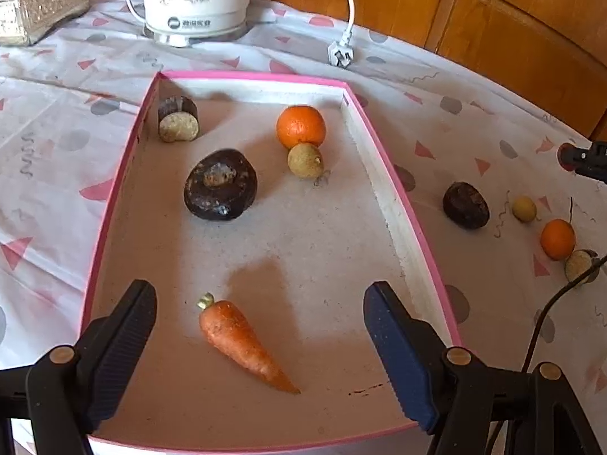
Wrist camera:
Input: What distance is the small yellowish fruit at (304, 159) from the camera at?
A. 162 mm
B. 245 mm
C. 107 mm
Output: B
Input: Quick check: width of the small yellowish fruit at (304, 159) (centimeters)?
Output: 2.5 cm
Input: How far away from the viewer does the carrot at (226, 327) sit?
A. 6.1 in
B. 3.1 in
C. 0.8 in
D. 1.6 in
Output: A
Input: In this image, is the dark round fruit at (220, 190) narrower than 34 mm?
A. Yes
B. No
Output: B
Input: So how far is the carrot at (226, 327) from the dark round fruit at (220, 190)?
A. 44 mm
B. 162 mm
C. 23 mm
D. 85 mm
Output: D
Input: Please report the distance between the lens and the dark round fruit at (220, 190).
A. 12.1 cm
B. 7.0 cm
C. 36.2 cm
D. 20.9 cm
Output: D
